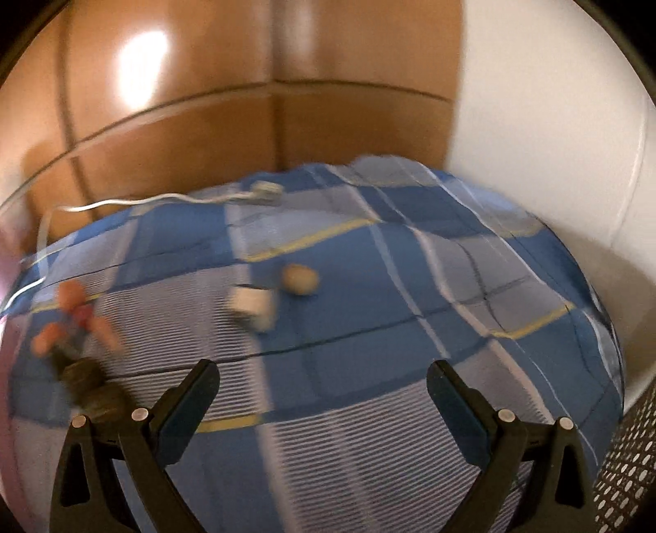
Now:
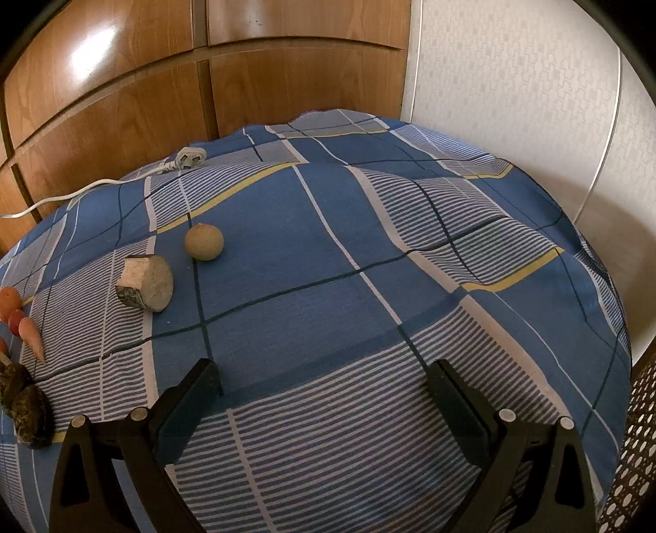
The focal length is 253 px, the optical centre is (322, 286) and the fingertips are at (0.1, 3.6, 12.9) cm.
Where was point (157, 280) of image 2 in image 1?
[264, 308]
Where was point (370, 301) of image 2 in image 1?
[425, 340]
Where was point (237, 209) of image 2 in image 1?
[323, 255]
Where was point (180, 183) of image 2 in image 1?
[263, 218]
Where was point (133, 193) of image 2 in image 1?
[212, 217]
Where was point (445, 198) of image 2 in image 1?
[485, 262]
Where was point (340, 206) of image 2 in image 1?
[405, 262]
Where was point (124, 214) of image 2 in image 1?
[204, 235]
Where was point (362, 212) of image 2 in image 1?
[421, 269]
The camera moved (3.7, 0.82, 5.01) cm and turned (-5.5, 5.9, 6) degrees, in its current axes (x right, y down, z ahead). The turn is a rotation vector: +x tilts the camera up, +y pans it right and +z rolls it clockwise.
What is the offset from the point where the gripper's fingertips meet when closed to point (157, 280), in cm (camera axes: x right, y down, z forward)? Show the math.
Same point in image 1: (264, 308)
Lens distortion: too large to triangulate
Depth ~ 12.2 cm
Right of the camera ~ -9.4 cm
Down from the camera ~ -0.3 cm
From the fingertips = (right, down, depth) - fingertips = (-9.4, -0.3, 12.2) - (0.1, 3.6, 12.9) = (-9.5, -3.9, -0.7) cm
Would the fingertips close on that exact spot? no
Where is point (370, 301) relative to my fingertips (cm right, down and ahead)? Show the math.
Same point in image 1: (425, 340)
Lens distortion: too large to triangulate
Depth ~ 13.7 cm
Right of the camera = (x - centre x) * depth / focal length = (370 - 322) * 13.7 / 253 = 2.6 cm
Down from the camera = (y - centre y) * depth / focal length = (301 - 286) * 13.7 / 253 = 0.8 cm
From the fingertips = (right, down, depth) - fingertips = (2.6, 0.8, 13.7) - (0.1, 3.6, 12.9) = (2.5, -2.8, 0.8) cm
Would the fingertips close on that exact spot? no
